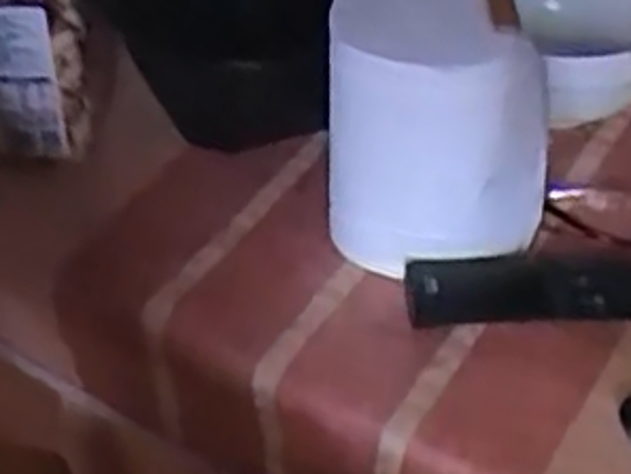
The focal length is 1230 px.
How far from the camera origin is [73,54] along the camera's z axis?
0.636 m

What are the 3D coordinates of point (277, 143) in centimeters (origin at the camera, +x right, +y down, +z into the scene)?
(-2.1, -5.1, 67.3)

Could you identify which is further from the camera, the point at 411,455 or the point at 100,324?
the point at 100,324

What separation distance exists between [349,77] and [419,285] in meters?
0.105

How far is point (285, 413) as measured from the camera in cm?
57.7

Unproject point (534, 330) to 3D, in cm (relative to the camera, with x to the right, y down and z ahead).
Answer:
(10.1, 4.3, 57.6)

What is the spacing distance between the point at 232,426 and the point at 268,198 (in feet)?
0.402

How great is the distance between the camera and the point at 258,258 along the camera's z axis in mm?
630

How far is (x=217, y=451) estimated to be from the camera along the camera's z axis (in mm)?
639

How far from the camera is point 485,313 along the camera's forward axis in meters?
0.585

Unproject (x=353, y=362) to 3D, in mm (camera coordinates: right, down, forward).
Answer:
(18, 58, 576)

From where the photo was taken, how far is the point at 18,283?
2.134 feet

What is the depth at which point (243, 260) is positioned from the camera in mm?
629

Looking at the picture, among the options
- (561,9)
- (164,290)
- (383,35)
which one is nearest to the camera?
(383,35)

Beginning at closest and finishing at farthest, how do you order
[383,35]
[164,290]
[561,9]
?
[383,35], [164,290], [561,9]

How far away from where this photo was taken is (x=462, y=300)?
0.584 metres

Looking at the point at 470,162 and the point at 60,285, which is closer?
the point at 470,162

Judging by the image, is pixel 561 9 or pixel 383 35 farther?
pixel 561 9

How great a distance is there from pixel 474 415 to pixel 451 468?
28 millimetres

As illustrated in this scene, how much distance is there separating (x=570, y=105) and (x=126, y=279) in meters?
0.258

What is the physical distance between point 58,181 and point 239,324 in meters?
0.144

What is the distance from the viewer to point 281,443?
23.74 inches

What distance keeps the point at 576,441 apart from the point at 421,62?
0.175m
